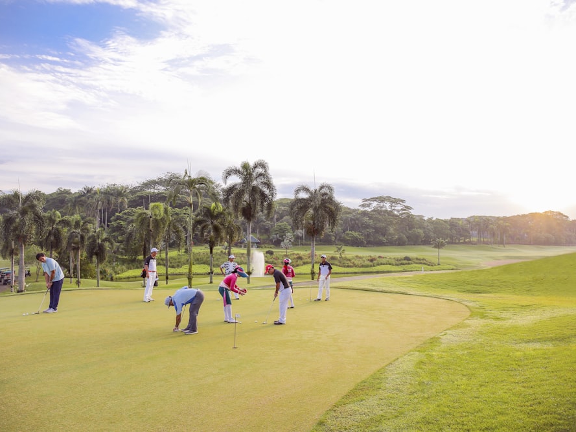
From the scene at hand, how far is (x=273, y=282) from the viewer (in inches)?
1678

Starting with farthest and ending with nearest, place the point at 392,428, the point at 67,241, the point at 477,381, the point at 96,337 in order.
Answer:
the point at 67,241
the point at 96,337
the point at 477,381
the point at 392,428

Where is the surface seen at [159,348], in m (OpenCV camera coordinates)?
(-3.56, 3.67, 10.91)

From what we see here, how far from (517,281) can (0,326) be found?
3316 cm

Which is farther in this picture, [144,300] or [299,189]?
[299,189]

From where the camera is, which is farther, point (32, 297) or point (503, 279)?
point (503, 279)

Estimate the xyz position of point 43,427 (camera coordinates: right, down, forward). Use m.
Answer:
(-3.91, 3.37, 6.22)

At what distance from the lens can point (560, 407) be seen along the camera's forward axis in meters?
6.09

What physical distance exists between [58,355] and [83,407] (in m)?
3.67

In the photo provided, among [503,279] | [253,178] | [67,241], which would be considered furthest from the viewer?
[67,241]

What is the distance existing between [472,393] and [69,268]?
68486 mm

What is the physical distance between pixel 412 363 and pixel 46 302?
17420 mm

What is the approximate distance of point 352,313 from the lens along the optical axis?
17.2 meters

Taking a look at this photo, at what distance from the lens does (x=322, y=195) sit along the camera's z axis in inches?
1748

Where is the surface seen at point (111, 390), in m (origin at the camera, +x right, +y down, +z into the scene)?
(-3.50, 3.45, 7.74)

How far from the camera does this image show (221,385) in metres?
8.06

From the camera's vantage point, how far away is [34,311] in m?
16.7

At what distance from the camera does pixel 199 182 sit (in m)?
35.6

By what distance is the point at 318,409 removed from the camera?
23.2ft

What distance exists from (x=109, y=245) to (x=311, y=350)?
157ft

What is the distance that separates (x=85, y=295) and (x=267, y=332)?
44.6 ft

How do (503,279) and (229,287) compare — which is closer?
(229,287)

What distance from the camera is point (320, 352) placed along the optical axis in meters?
10.7
